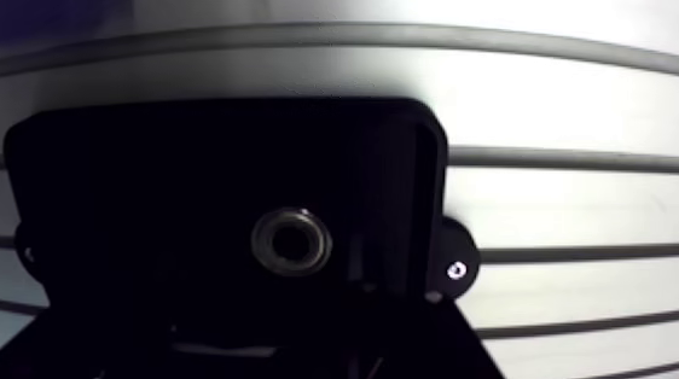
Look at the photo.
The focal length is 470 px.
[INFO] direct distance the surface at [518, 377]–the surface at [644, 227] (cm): 11.5
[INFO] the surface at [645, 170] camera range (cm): 19.1
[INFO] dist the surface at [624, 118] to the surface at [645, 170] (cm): 3.4
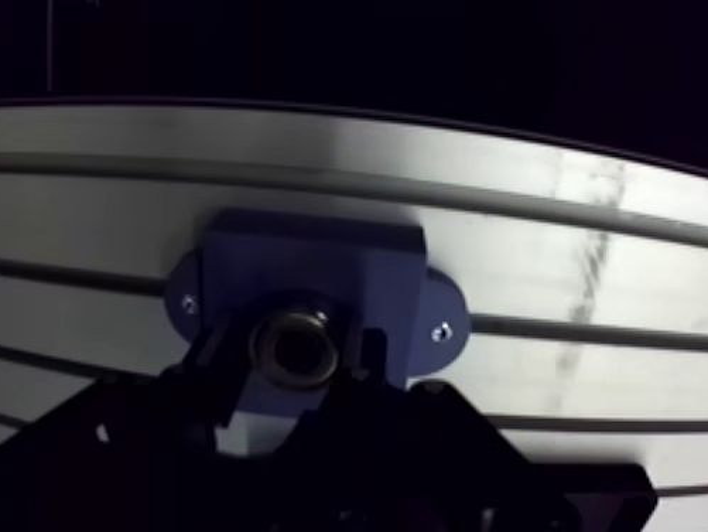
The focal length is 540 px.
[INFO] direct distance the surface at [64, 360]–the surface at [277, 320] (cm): 13.8
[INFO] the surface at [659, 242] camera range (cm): 18.9
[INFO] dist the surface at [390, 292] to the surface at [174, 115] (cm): 10.0
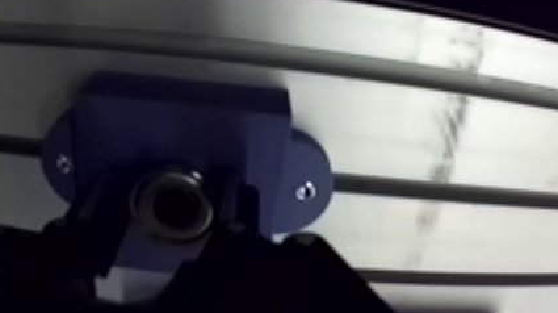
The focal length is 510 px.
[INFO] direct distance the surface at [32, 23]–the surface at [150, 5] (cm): 4.8
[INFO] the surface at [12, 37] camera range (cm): 17.8
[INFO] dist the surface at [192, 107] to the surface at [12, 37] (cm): 8.5
